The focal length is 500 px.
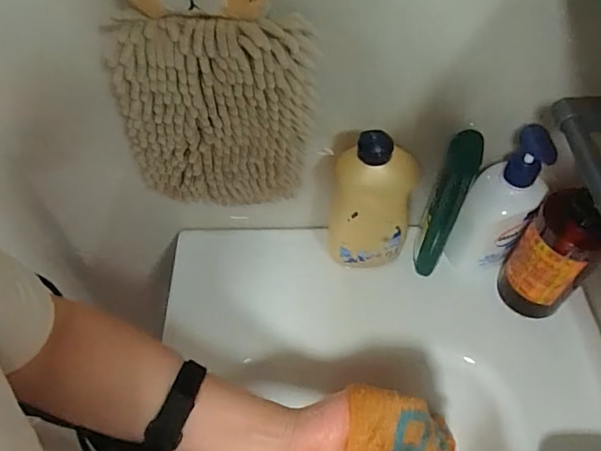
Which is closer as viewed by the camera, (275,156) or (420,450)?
(420,450)

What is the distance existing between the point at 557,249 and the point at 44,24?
19.80 inches

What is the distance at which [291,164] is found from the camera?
18.59 inches

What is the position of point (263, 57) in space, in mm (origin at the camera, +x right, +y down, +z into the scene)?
(-28, -124, 368)

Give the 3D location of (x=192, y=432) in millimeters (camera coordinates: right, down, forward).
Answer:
(-82, 157, 377)

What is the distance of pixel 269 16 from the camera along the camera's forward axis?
358 mm

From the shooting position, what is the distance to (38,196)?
0.610m

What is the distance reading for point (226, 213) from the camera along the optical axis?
2.098ft

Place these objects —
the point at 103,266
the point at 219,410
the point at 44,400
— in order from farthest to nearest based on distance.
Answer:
the point at 103,266, the point at 219,410, the point at 44,400

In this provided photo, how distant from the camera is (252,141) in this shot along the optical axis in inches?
17.14

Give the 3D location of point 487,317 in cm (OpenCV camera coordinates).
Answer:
(21.6, 10.6, 57.5)

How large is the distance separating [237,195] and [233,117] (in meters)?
0.102

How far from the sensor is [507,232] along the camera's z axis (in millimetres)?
525

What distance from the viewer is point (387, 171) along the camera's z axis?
466 mm

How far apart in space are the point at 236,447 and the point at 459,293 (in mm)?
330

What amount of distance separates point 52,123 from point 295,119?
28.5cm

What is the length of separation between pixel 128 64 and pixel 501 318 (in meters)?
0.471

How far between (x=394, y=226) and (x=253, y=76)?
0.764 ft

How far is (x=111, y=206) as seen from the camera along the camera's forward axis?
62.5cm

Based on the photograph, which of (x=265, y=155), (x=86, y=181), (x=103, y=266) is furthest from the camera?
(x=103, y=266)

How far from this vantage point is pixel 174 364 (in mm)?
396

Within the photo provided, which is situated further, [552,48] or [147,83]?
[552,48]

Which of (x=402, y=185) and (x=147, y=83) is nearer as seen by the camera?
(x=147, y=83)
